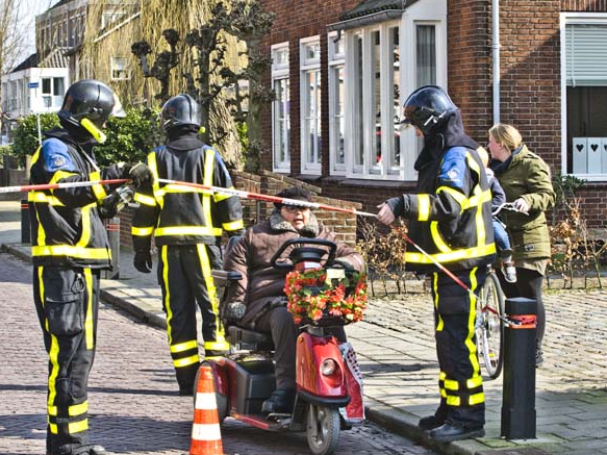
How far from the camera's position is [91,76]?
2247 centimetres

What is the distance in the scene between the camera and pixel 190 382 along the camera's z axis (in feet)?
30.9

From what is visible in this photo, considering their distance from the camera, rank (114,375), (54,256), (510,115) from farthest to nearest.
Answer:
(510,115) → (114,375) → (54,256)

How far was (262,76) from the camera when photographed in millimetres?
25603

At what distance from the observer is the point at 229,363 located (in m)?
8.36

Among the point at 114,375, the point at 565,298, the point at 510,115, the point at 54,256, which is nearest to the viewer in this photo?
the point at 54,256

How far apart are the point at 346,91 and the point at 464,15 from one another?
13.2ft

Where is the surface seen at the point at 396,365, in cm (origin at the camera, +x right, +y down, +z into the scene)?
(74, 110, 1034)

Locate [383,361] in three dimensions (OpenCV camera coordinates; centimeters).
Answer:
(65, 109, 1052)

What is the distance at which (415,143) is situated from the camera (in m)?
18.7

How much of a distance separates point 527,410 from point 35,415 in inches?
132

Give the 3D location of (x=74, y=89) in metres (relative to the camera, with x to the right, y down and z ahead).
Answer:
(-1.30, -0.79, 7.32)

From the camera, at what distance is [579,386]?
919cm

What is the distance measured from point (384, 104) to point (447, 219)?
12.1 m

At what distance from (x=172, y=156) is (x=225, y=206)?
1.71ft

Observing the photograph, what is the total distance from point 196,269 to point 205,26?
1014 cm

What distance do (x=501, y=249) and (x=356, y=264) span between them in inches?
87.2

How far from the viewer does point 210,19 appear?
20.2 meters

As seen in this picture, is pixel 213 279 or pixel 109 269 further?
pixel 213 279

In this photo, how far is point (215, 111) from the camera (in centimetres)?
2238

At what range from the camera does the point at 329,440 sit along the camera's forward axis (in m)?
7.39

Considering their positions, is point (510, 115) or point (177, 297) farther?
point (510, 115)

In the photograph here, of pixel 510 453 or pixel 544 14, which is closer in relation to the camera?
pixel 510 453
